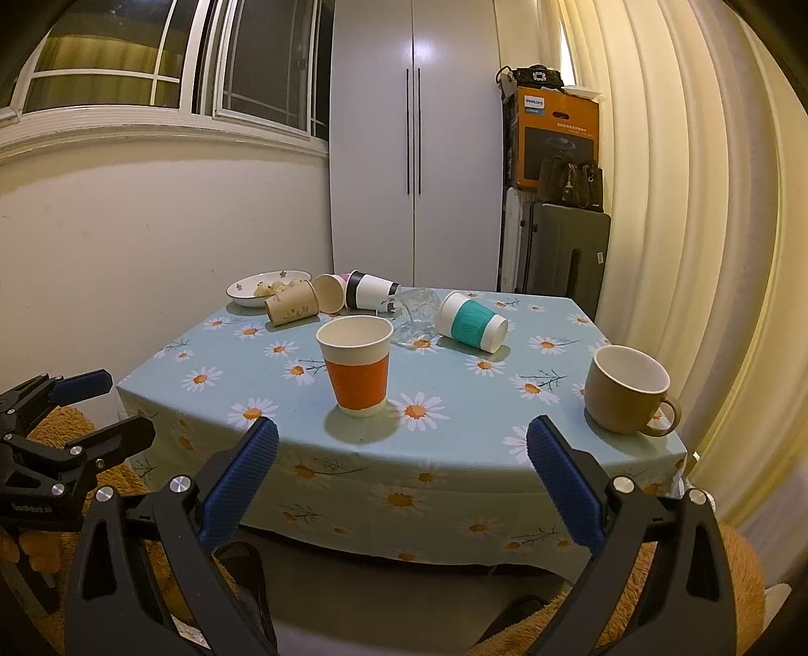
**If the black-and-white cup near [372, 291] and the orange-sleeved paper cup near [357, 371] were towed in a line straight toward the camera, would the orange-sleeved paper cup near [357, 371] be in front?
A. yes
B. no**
A

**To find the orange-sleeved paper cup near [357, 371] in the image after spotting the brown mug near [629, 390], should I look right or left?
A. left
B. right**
A

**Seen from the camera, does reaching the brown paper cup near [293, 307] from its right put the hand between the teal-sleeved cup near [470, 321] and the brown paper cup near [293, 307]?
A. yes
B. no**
A

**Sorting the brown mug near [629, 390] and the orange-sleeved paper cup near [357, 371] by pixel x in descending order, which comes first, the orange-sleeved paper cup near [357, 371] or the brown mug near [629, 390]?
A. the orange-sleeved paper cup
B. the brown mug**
B

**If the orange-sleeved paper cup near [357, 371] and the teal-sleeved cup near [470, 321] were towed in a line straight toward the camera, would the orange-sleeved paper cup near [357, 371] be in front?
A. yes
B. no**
A

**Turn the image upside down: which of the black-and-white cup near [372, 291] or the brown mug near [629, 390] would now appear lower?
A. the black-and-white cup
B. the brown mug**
A

